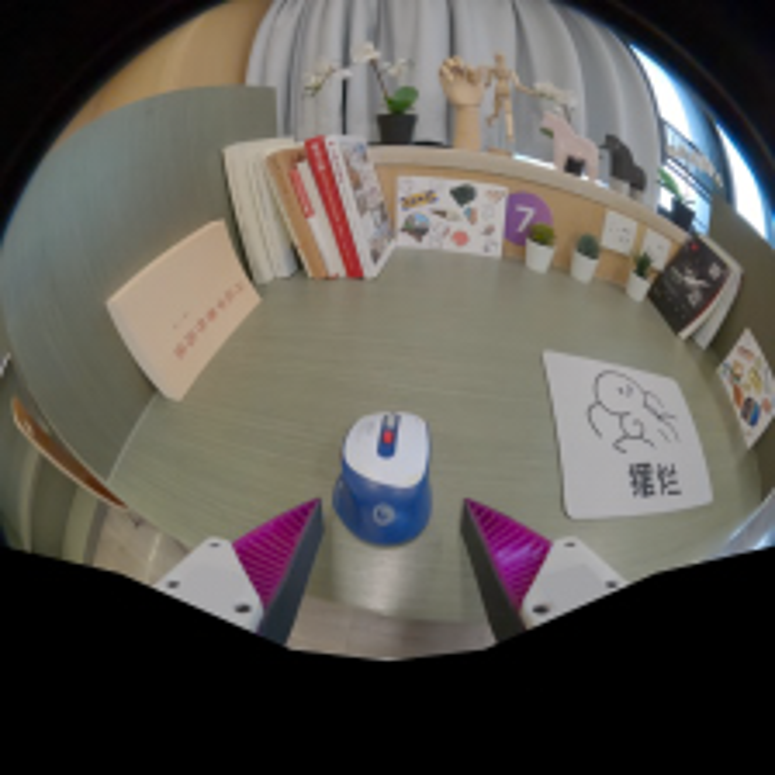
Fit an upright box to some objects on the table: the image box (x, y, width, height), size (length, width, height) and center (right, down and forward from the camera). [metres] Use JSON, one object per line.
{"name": "blue and white device", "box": [332, 412, 100, 135], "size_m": [0.096, 0.070, 0.042], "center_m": [-0.004, 0.066, 0.215]}

